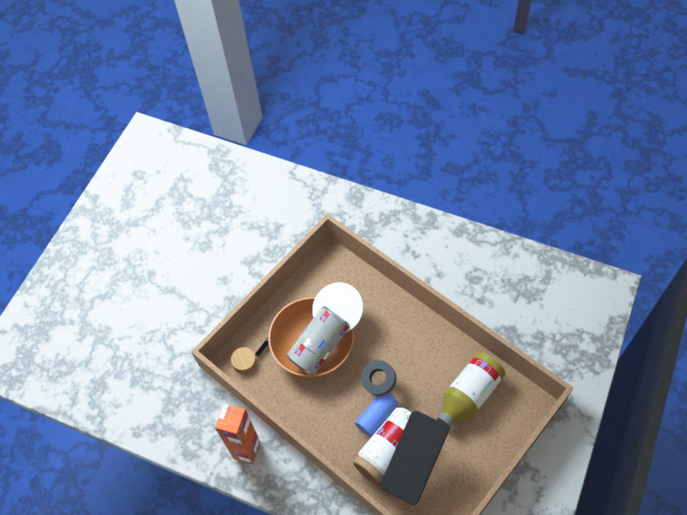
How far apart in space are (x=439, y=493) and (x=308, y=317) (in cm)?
42.8

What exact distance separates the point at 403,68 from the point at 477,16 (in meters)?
0.378

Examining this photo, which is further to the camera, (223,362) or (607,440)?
(607,440)

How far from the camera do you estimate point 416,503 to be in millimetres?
1441

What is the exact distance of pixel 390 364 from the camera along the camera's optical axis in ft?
5.343

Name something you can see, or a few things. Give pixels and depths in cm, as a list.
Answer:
- jar (381, 447): 147.8 cm
- can (318, 340): 154.5 cm

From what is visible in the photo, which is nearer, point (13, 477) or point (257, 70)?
point (13, 477)

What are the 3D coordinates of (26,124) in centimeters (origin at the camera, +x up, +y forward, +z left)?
(47.9, 297.5, 114.2)

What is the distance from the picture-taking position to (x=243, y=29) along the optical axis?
2.555m

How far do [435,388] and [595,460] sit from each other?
1.731ft

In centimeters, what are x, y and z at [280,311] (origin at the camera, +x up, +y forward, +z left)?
(-10.7, 163.2, 12.4)

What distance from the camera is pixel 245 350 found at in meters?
1.631

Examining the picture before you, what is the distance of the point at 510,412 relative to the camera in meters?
1.571

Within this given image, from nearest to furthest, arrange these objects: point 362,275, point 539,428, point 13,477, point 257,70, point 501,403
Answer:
point 539,428
point 501,403
point 362,275
point 13,477
point 257,70

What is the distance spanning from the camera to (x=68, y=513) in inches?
90.66

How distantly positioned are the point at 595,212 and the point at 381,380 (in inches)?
54.15

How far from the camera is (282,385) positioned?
161.7 centimetres

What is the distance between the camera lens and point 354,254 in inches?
68.96
